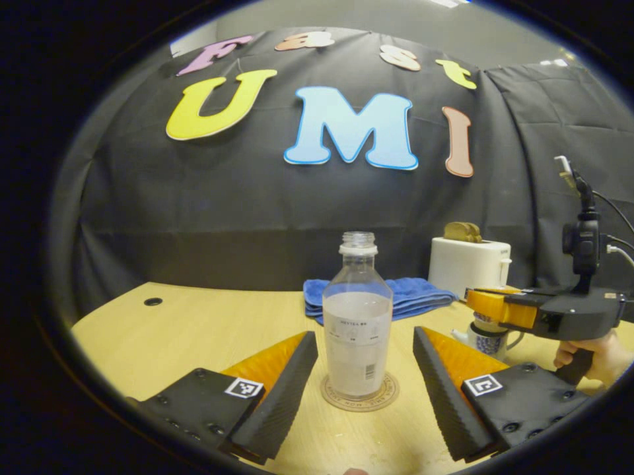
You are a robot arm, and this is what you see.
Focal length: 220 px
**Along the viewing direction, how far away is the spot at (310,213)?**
about 508mm

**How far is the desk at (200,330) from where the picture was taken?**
about 286mm

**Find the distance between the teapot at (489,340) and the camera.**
about 144mm

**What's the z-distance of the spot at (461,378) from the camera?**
about 54mm

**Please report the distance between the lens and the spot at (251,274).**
about 517mm

